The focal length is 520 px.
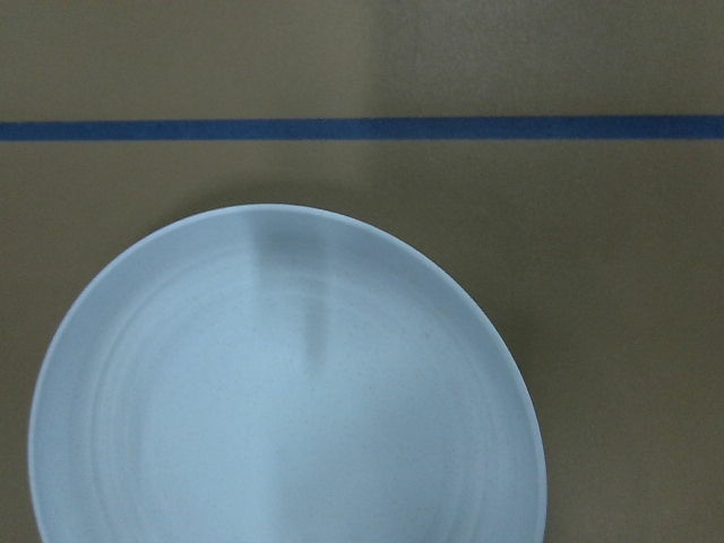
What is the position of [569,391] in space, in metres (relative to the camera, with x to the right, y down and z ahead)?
(0.089, 0.053, 0.226)

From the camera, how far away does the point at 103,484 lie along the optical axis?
0.803ft

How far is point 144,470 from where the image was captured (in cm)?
24.6

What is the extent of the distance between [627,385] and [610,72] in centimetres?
13.2

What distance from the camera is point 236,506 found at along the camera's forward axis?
0.795 ft

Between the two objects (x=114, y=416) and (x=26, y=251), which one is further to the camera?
(x=26, y=251)

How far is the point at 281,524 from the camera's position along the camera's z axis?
0.24 m

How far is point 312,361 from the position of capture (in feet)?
0.77

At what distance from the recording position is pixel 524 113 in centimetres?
22.6

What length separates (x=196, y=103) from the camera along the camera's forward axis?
9.82 inches

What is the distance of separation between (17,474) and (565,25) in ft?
1.12

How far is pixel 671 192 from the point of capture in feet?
0.71

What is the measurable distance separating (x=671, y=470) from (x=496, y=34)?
0.658 feet

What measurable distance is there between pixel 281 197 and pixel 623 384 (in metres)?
0.17

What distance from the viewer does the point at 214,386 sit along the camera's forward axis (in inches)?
9.54

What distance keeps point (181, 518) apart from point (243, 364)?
0.261ft

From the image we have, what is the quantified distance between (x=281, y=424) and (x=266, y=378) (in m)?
0.02

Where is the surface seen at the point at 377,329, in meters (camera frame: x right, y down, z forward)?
(0.006, 0.026, 0.230)

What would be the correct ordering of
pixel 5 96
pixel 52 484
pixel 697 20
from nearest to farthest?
pixel 697 20, pixel 52 484, pixel 5 96

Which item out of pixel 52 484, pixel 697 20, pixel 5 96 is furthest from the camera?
pixel 5 96

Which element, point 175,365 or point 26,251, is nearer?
point 175,365

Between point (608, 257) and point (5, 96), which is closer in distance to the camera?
point (608, 257)

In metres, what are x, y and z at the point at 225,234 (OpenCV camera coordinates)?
(-0.059, -0.015, 0.224)
